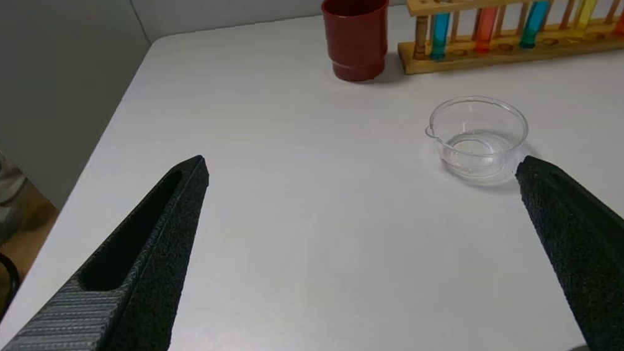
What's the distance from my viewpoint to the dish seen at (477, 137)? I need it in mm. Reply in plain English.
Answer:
I'd estimate 405 millimeters.
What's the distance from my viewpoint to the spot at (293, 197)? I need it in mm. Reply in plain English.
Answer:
I'd estimate 387 millimeters.
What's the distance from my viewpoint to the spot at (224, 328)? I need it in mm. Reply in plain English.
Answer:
I'd estimate 300 millimeters.
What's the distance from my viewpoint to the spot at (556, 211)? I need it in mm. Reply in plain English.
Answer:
I'd estimate 100 millimeters.
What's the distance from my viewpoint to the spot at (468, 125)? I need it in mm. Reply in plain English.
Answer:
I'd estimate 419 millimeters.
